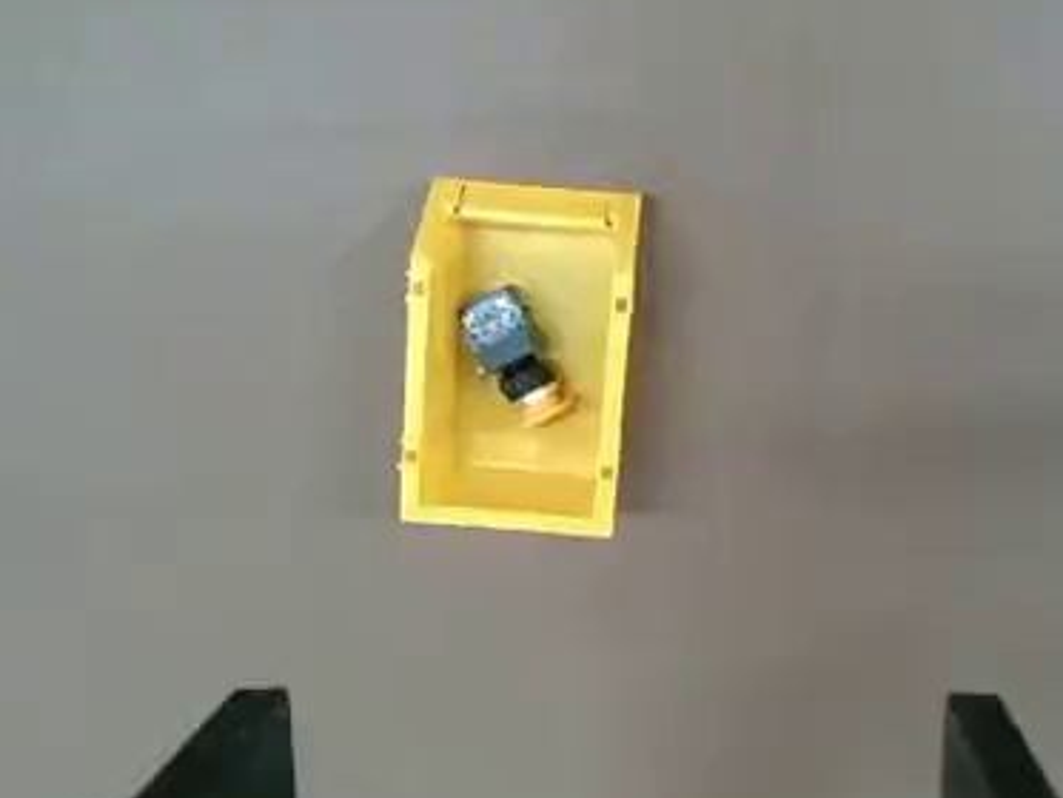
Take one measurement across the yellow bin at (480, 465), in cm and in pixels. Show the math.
Physical size ≈ 18.4 cm
Edges: (502, 529), (529, 185)
Apparent size = √((529 − 502)² + (529 − 185)²) = 345 px
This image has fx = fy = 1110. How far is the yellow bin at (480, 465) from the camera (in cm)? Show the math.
Depth = focal length × physical size ÷ apparent size = 1110 × 18.4 ÷ 345 = 59.2 cm
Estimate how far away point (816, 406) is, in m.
0.654
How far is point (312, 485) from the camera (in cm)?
65.8
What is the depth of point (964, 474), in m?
0.662
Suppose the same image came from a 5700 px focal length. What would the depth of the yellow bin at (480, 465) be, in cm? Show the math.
Depth = focal length × physical size ÷ apparent size = 5700 × 18.4 ÷ 345 = 304.0 cm
